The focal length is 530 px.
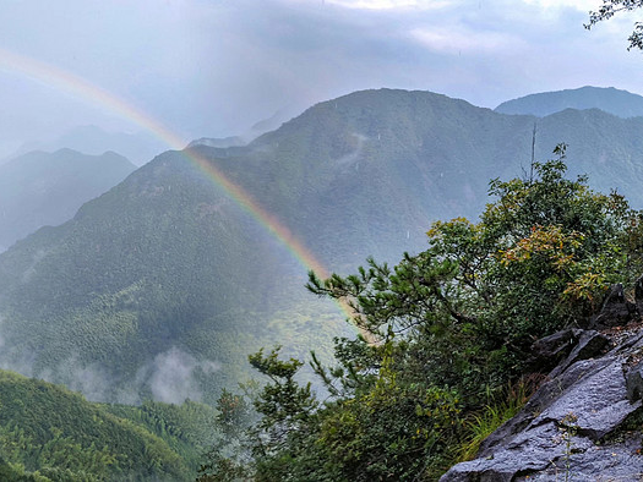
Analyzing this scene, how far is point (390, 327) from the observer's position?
786 centimetres

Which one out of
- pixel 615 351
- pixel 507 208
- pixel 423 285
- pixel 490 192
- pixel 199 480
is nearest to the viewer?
pixel 615 351

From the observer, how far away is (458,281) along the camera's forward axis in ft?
27.5

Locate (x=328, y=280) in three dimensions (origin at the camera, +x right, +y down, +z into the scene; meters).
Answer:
(0.10, 0.58, 7.69)

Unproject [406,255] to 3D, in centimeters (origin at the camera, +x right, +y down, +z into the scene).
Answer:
(119, 20, 751)

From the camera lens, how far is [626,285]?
8.80 meters

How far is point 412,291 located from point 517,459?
10.2 ft

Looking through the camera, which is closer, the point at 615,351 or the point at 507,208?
the point at 615,351

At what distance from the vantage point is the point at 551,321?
7.63m

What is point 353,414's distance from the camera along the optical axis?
8.04 m

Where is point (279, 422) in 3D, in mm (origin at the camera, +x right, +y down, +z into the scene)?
(-1000, 4362, 12715)

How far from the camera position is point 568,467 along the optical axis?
4132 millimetres

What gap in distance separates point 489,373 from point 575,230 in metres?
3.69

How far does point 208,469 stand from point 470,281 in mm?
11635

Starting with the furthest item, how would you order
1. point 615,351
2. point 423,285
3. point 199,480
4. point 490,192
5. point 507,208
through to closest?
1. point 199,480
2. point 490,192
3. point 507,208
4. point 423,285
5. point 615,351

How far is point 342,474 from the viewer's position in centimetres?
786

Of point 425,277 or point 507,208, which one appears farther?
point 507,208

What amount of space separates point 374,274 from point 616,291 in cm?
326

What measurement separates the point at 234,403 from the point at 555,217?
123ft

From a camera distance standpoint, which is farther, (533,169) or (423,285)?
(533,169)

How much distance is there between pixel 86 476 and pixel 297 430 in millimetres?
80263

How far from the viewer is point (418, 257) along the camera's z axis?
7.99 metres

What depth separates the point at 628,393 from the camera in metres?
4.70
